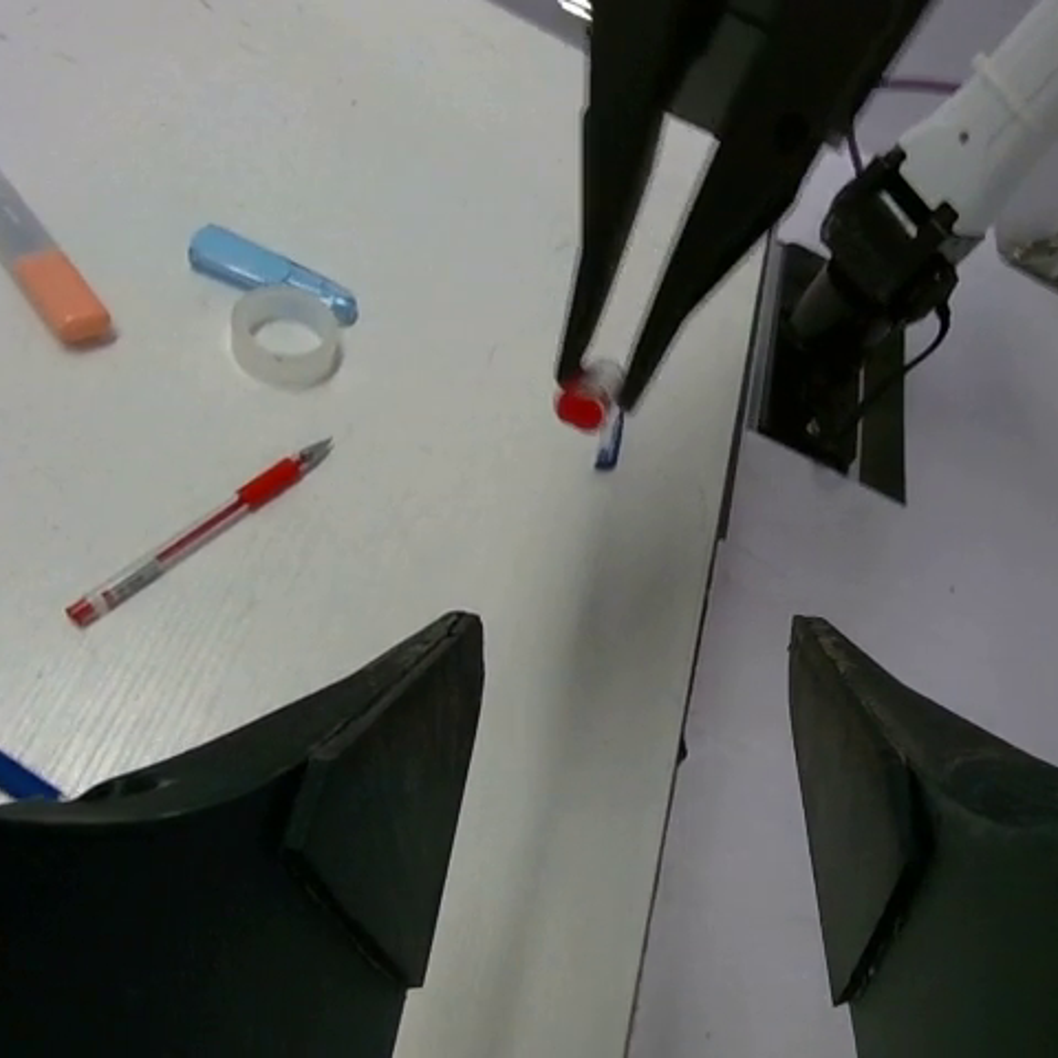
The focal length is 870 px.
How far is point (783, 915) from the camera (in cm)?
40.6
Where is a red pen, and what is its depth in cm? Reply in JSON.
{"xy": [285, 472], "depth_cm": 40.7}
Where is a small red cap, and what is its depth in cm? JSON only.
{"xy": [583, 408], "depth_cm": 19.9}
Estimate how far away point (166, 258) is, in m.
0.44
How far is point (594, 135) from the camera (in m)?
0.18
